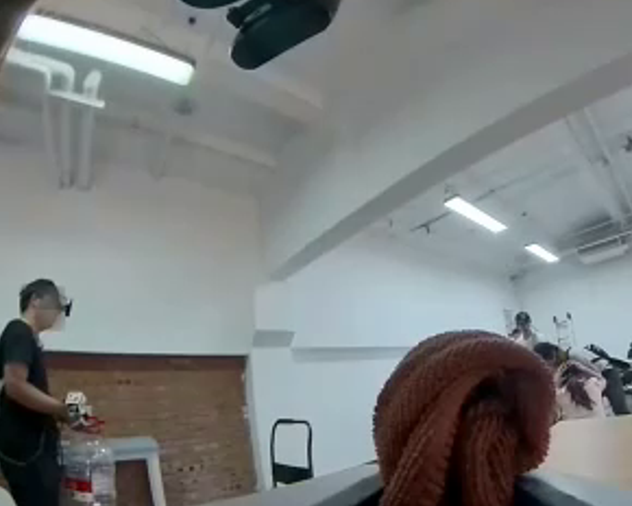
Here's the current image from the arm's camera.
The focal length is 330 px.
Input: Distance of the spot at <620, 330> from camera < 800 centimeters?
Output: Yes.
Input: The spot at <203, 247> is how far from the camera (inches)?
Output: Approx. 148.0 inches.
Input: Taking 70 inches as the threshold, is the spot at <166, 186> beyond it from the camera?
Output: Yes.
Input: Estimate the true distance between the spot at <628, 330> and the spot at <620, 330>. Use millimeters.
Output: Approx. 163 millimeters.
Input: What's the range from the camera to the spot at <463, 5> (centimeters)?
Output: Approx. 176.0 centimeters.
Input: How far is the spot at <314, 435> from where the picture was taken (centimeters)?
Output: Approx. 353.3 centimeters.
